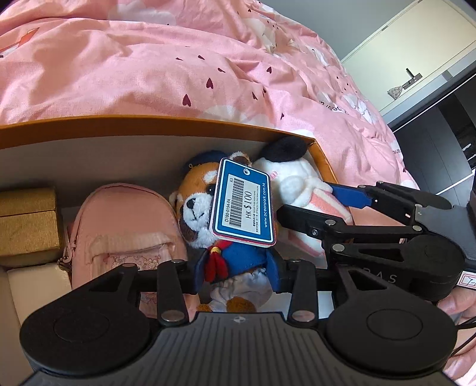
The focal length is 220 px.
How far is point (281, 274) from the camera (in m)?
0.101
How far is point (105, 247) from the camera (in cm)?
11.8
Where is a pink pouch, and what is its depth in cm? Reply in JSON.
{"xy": [125, 225], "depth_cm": 13.4}
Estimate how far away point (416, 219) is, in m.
0.118
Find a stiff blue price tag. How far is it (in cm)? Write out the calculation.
Position in the image: (245, 204)
Opposite edges: (213, 197), (272, 207)
Span in pixels = sqrt((272 - 213)^2 + (207 - 197)^2) = 60 px
Real span: about 3.8 cm
Distance from the camera = focal length * real span / span in pixels = 220 * 3.8 / 60 = 13.9 cm
